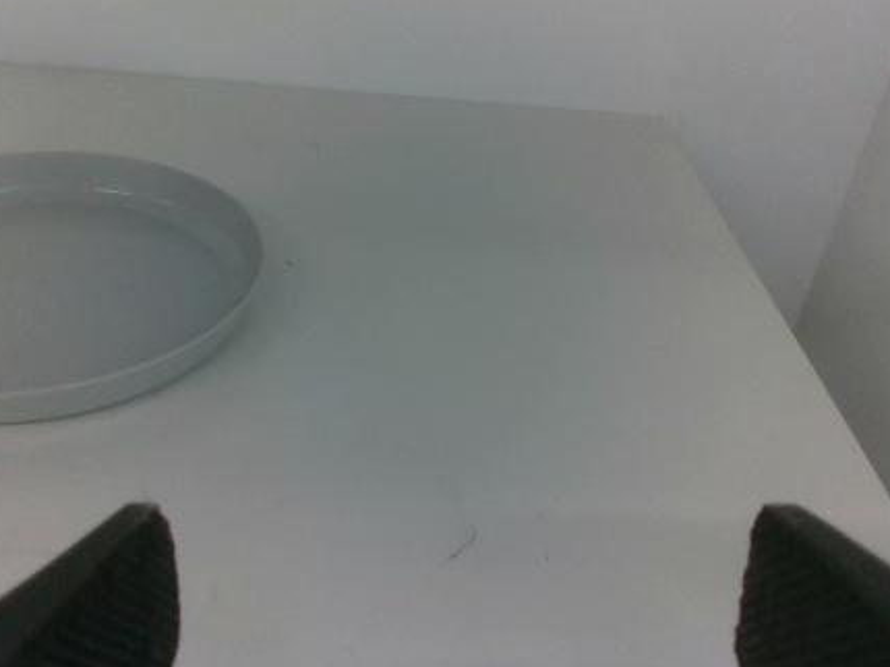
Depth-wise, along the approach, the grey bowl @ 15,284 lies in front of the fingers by 11 inches.
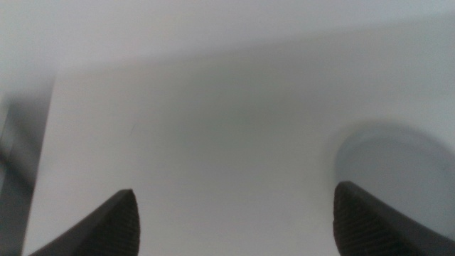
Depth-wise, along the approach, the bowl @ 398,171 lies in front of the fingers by 12 inches.
